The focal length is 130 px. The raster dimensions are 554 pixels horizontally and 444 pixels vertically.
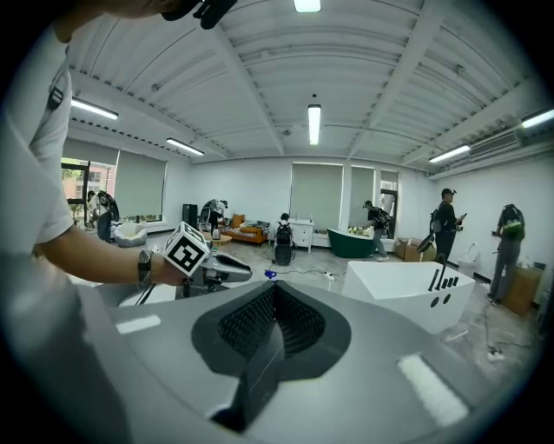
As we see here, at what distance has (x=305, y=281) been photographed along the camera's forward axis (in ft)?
6.662

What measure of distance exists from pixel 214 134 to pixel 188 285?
3.788 meters

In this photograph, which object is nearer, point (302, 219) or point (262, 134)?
point (262, 134)

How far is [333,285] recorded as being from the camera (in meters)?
1.901

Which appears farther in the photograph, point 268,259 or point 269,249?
point 269,249

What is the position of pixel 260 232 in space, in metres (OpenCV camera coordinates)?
(-0.467, 0.288, 3.592)

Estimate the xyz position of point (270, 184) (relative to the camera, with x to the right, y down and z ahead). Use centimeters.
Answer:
(-20.8, -118.9, 407.0)

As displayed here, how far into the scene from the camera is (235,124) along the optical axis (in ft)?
7.986

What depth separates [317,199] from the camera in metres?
3.892

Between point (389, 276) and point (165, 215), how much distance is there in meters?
5.978

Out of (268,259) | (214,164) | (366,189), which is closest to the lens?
(268,259)

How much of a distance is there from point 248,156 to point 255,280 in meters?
3.653

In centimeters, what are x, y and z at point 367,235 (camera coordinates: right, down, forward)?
(286.7, 45.7, 367.2)

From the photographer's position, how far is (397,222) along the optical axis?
3.293 meters

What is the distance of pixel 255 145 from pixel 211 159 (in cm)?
192.8

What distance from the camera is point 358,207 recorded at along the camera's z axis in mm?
3611

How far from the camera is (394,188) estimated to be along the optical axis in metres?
3.308

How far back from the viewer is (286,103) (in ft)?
5.798

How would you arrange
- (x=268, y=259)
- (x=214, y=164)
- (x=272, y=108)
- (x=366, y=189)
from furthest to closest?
(x=214, y=164) → (x=366, y=189) → (x=268, y=259) → (x=272, y=108)

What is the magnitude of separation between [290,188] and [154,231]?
4.878 m

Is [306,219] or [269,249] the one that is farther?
[306,219]

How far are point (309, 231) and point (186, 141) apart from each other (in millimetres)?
4424

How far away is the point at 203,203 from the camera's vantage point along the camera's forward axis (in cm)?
463.9
